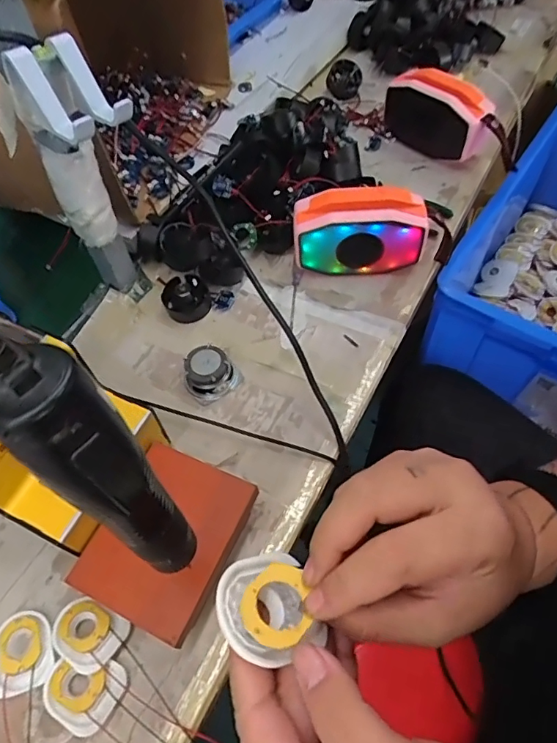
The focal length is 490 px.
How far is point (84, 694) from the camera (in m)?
0.367
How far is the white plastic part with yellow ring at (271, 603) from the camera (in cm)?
22.7
